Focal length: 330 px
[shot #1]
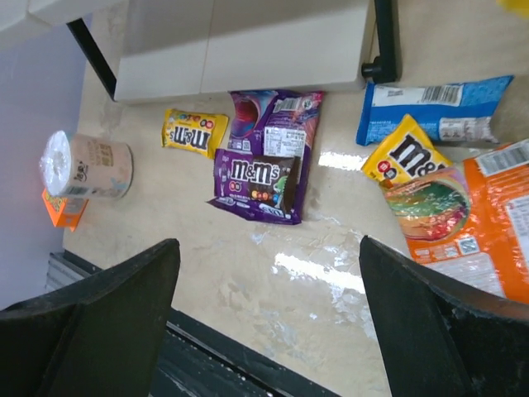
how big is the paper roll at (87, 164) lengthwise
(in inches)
6.0
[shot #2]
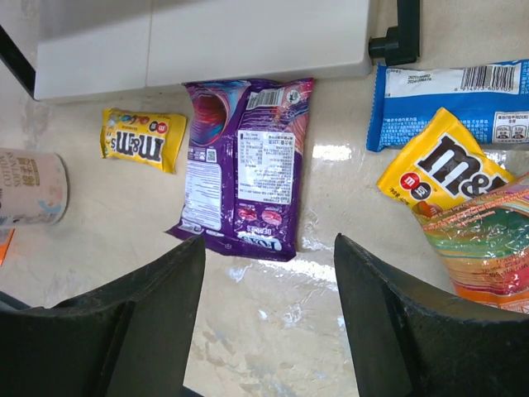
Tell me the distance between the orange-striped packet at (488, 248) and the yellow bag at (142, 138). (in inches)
12.8
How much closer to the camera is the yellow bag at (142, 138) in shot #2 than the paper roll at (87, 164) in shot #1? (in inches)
6.5
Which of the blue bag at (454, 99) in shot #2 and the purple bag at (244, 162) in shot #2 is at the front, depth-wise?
blue bag
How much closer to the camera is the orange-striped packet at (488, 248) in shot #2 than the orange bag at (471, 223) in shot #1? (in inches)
2.6
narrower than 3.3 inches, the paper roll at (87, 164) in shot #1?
No
